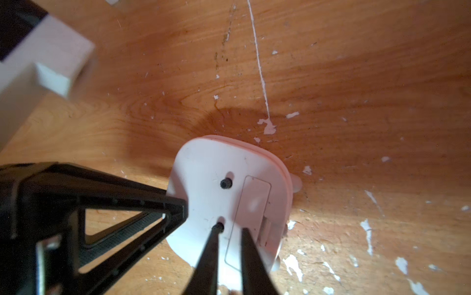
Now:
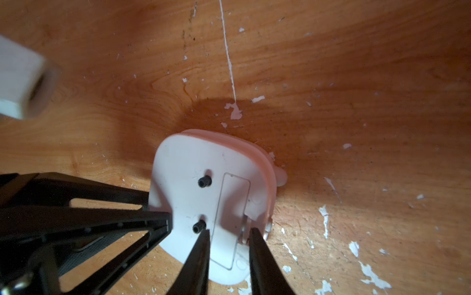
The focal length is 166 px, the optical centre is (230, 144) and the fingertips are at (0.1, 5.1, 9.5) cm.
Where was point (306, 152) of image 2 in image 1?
[344, 165]
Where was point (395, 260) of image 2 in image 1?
[447, 277]
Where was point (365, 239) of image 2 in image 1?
[412, 254]
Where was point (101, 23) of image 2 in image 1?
[131, 44]
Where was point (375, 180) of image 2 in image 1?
[417, 192]
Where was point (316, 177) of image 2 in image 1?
[356, 190]
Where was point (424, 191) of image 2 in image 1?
[468, 202]
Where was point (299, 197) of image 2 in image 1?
[338, 211]
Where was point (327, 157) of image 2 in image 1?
[365, 170]
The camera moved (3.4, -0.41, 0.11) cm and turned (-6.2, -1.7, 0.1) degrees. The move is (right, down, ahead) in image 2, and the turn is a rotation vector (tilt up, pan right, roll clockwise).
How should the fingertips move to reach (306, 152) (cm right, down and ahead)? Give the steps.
In image 1: (344, 165)
Lens distortion: small
Corrected for the turn = (344, 165) rotated by (6.2, 1.7, -0.1) degrees = (350, 147)
Disparity in x = 350 - 306 = 44 px
Pixels from centre = 350 - 230 = 120 px
Depth = (focal length * move right - pixels from centre * move ahead) / disparity = (166 * 3.4 - 120 * 0.11) / 44 = (564.4 - 13.2) / 44 = 551.2 / 44 = 12.5 cm
Right of the camera = (x - centre x) * depth / focal length = (306 - 230) * 12.5 / 166 = 5.7 cm
Down from the camera = (y - centre y) * depth / focal length = (152 - 144) * 12.5 / 166 = 0.6 cm
Offset = (right, down, depth) - fingertips = (5.7, 0.6, 12.5) - (0.1, 5.1, 9.5) = (5.6, -4.5, 3.0) cm
Between the fingers? no
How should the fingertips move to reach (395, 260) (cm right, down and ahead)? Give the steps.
In image 1: (447, 277)
Lens distortion: small
Corrected for the turn = (447, 277) rotated by (6.2, 1.7, -0.1) degrees = (443, 254)
Disparity in x = 443 - 395 = 48 px
Pixels from centre = 443 - 230 = 213 px
Depth = (focal length * move right - pixels from centre * move ahead) / disparity = (166 * 3.4 - 213 * 0.11) / 48 = (564.4 - 23.43) / 48 = 540.97 / 48 = 11.3 cm
Right of the camera ~ 11.3 cm
Down from the camera ~ 7.4 cm
Offset = (right, down, depth) - fingertips = (11.3, 7.4, 11.3) - (0.1, 5.1, 9.5) = (11.2, 2.3, 1.8) cm
Between the fingers? no
